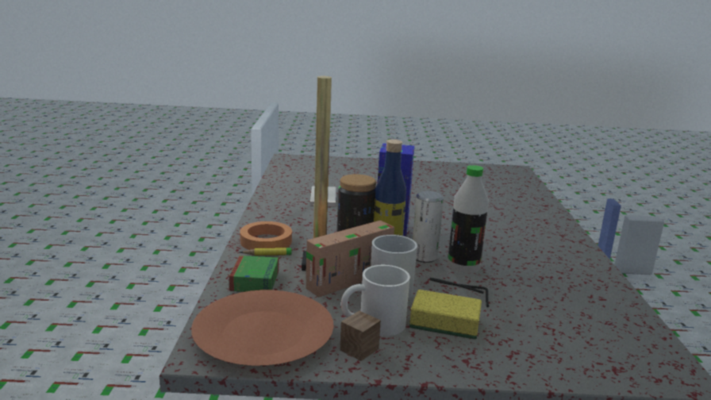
What's the distance to the sponge at (x=445, y=313) from the camera position? Round it.
Answer: 96cm
I'd like the distance from the camera to the marker at (x=268, y=251). Round it.
Answer: 120cm
For the log: distance between the box at (x=341, y=257) and the sponge at (x=445, y=313)? Round it.
Answer: 21cm
